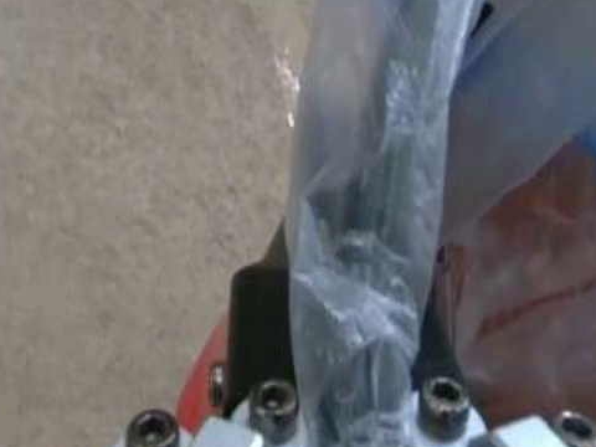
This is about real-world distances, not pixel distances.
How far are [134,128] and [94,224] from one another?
75 mm

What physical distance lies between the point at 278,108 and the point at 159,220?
145mm

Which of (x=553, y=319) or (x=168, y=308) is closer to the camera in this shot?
(x=553, y=319)

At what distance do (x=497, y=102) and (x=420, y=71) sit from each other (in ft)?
0.228

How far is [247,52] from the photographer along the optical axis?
564 millimetres

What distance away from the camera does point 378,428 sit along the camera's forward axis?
0.095 meters

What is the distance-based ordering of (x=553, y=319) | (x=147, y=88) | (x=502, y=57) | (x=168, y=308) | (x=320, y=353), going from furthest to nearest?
1. (x=147, y=88)
2. (x=168, y=308)
3. (x=553, y=319)
4. (x=502, y=57)
5. (x=320, y=353)

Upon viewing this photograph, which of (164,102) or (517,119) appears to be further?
(164,102)

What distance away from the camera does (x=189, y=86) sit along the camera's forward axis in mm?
527

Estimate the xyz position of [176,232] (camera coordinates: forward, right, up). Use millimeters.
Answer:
(470, -94, -6)

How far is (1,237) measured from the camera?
42.0 centimetres

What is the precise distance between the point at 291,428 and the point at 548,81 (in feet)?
0.346

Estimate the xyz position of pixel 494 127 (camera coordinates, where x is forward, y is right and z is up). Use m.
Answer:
(0.166, 0.053, 0.019)

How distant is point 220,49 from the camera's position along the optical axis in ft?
1.824

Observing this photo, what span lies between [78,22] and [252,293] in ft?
1.500

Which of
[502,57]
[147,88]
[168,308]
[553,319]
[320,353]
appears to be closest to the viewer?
[320,353]

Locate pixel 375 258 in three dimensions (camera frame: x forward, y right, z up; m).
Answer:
(0.102, 0.013, -0.005)

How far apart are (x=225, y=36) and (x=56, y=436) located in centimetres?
30.8

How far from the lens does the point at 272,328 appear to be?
0.110 meters

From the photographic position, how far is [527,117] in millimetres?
165

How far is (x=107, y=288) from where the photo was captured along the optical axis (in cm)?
43.2

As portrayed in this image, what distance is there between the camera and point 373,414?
0.313 ft

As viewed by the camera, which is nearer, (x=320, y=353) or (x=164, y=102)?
(x=320, y=353)
